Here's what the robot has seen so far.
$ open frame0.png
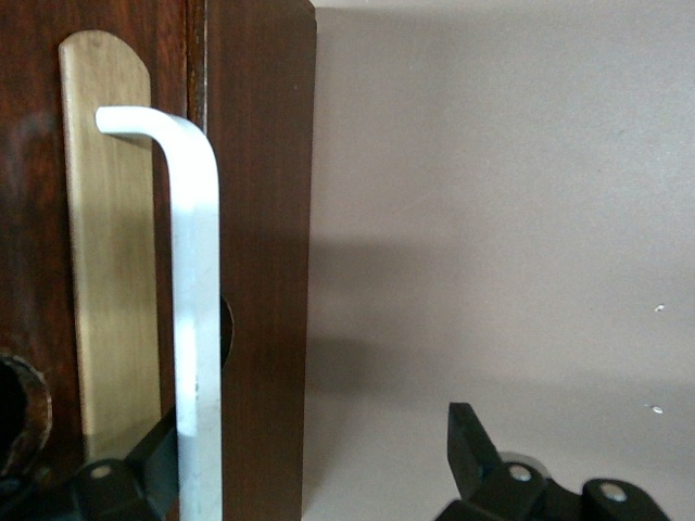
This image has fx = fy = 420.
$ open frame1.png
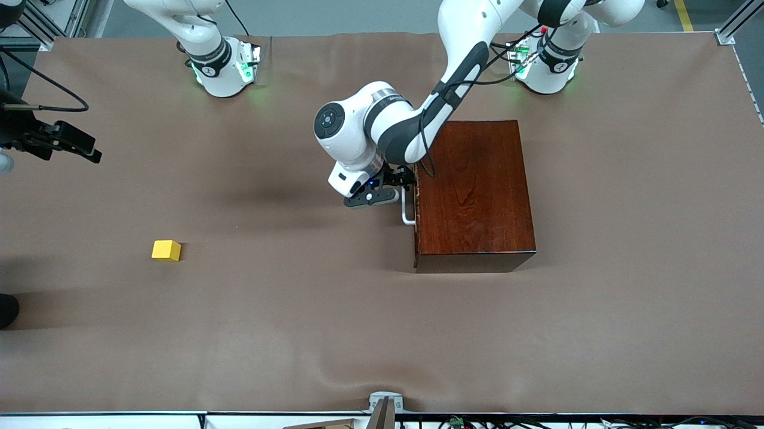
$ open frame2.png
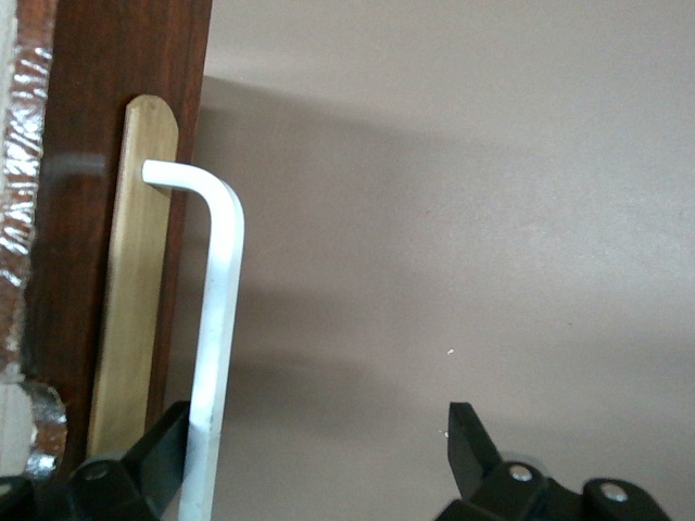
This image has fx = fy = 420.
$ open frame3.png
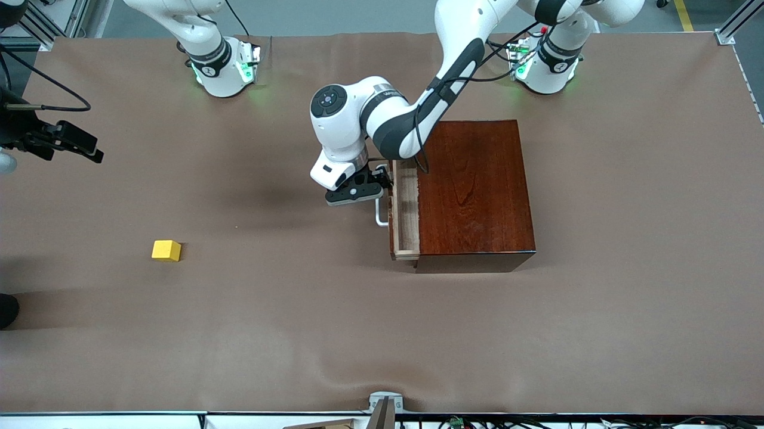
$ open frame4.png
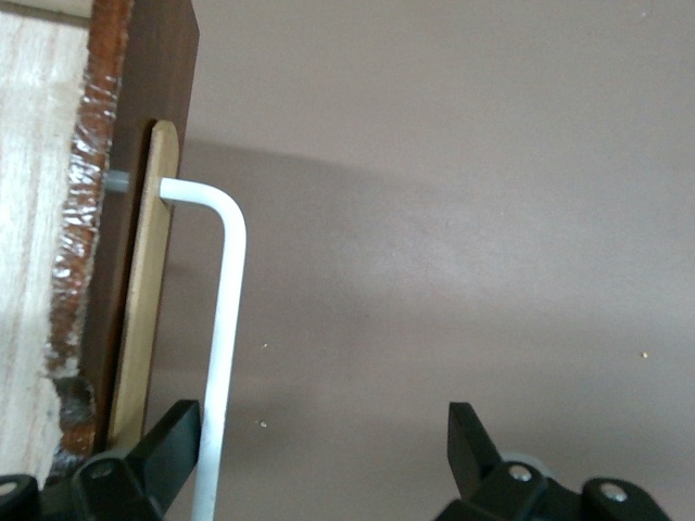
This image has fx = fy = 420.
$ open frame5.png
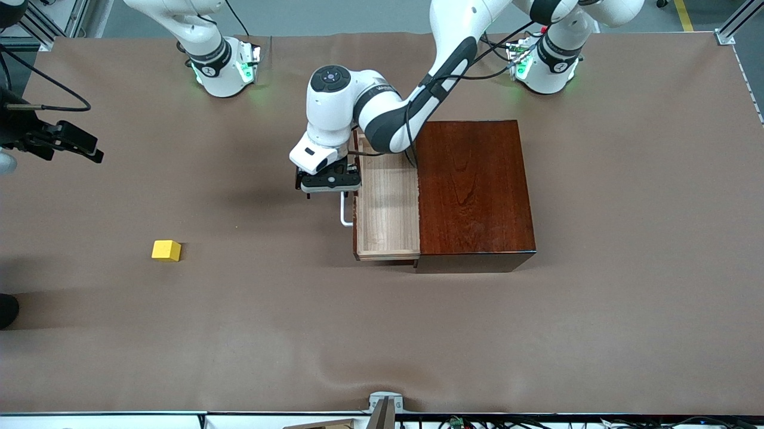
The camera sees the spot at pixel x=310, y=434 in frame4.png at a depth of 11.6 inches.
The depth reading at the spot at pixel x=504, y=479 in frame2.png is 4.0 inches.
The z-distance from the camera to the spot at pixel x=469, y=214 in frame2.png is 10.6 inches.
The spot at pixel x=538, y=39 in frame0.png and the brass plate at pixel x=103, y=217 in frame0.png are 8.6 inches apart.
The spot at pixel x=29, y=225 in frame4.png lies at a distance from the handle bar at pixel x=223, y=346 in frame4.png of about 4.1 inches.
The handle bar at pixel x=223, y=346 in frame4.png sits 5.4 inches from the camera.
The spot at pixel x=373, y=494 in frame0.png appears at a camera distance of 11.0 inches.
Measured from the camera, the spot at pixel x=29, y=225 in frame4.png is 6.6 inches away.
